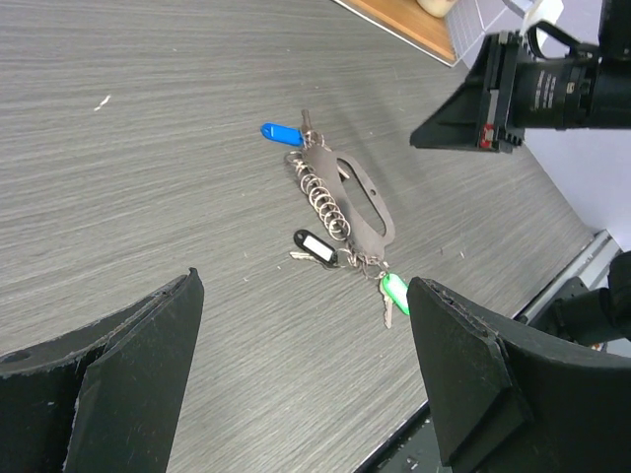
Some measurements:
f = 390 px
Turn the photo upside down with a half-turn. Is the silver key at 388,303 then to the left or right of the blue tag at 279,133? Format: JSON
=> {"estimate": "left"}
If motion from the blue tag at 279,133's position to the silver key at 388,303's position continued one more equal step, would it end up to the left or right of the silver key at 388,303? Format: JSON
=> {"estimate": "right"}
